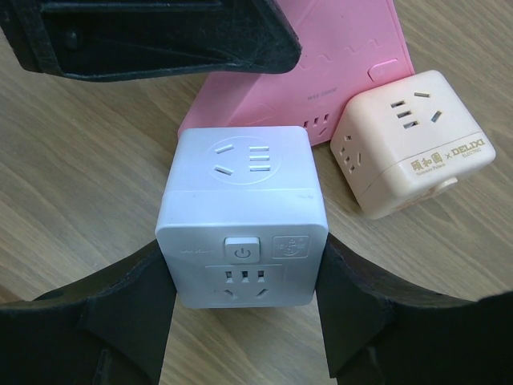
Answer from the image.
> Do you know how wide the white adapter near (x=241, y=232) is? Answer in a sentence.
It measures about 0.058 m.
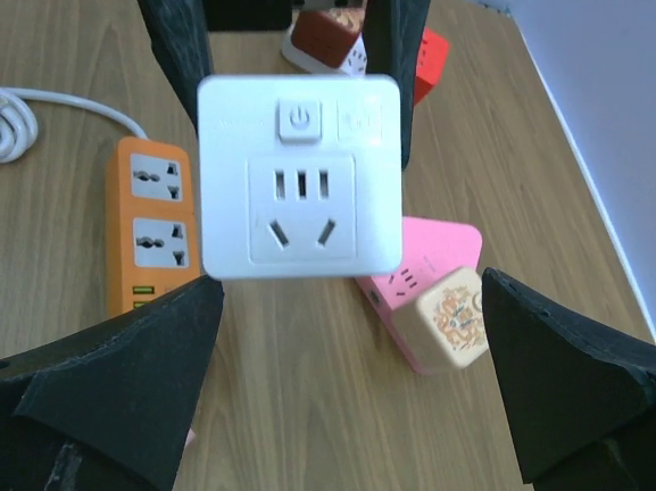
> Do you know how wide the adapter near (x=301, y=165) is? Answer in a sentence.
It measures about 0.057 m.
